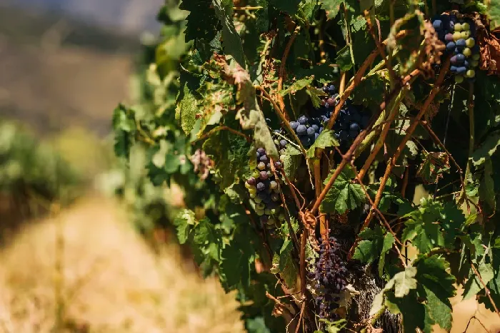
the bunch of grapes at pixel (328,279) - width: 0.07 metres
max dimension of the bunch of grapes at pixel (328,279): 0.15 metres
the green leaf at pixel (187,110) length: 0.09 metres
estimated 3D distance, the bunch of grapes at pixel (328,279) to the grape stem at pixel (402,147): 0.27 metres
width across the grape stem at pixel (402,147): 0.01 metres
